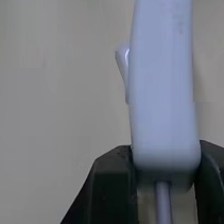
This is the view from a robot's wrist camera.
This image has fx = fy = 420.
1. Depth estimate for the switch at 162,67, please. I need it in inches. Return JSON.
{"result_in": 3.6}
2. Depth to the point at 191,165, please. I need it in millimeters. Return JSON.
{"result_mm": 83}
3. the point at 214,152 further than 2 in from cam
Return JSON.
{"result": true}
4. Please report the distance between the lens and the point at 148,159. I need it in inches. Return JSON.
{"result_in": 3.3}
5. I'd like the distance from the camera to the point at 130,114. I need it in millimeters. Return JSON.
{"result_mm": 89}
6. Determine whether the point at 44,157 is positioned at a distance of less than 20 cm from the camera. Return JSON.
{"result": true}
